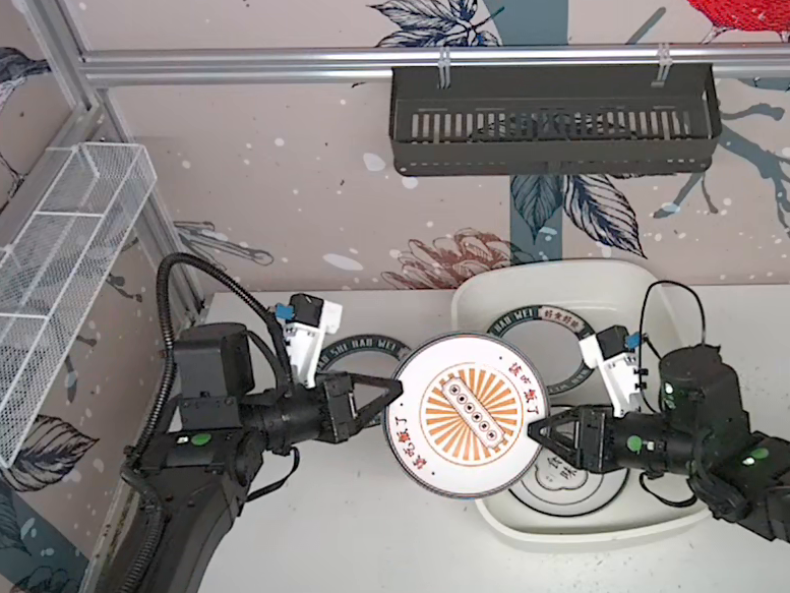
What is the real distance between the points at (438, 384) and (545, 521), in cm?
26.5
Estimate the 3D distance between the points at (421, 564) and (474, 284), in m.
0.43
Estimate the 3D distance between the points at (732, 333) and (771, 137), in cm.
30.6
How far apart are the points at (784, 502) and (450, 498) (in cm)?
33.7
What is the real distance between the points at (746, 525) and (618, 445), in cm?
14.5
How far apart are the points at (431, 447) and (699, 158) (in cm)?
49.2
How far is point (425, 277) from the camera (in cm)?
124.9
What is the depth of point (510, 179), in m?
1.12
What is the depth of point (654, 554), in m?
0.93
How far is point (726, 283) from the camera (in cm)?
125.6
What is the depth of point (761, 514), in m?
0.62
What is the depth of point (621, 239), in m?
1.21
